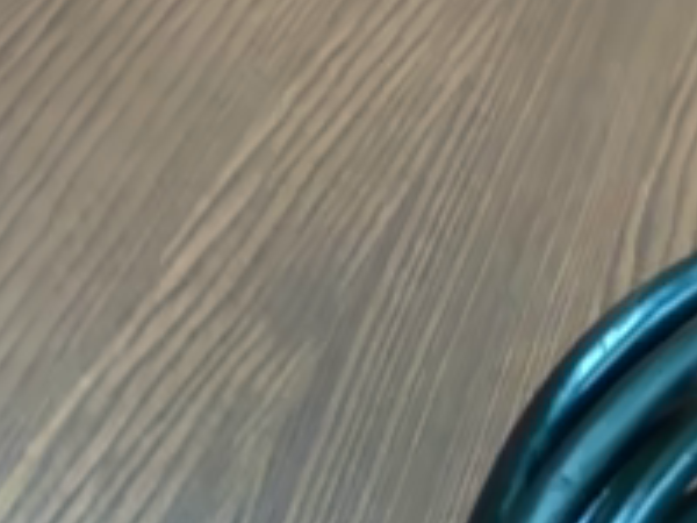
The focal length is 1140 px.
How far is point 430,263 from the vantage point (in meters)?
0.46

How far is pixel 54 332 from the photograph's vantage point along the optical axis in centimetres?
42.3

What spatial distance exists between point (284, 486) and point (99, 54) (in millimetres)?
234

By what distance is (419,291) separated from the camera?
1.477 ft

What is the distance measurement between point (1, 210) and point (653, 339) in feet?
1.30

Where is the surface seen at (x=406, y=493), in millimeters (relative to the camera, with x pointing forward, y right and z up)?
(388, 20, -80)

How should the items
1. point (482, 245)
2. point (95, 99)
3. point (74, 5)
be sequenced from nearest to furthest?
point (482, 245) < point (95, 99) < point (74, 5)

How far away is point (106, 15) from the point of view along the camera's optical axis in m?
0.55

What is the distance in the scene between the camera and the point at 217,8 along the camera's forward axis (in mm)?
557

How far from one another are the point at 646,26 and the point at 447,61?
11.4cm

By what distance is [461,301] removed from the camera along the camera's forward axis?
44.8 cm

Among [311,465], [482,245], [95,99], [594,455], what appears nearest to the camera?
[594,455]

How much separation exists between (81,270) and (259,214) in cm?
7.3

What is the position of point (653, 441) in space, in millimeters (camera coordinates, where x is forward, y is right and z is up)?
(91, 25, -15)

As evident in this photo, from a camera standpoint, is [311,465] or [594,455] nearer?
[594,455]

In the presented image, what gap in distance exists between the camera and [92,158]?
0.48 m

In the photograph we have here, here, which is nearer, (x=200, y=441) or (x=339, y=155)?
(x=200, y=441)

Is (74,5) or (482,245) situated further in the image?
(74,5)

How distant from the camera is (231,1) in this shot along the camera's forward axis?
562 millimetres

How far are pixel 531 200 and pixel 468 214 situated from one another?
0.099 ft

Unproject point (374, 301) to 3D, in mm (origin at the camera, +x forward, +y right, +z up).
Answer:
(444, 11, -16)

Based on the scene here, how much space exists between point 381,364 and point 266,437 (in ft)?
0.17

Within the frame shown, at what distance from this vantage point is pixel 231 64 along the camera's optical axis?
0.53 meters
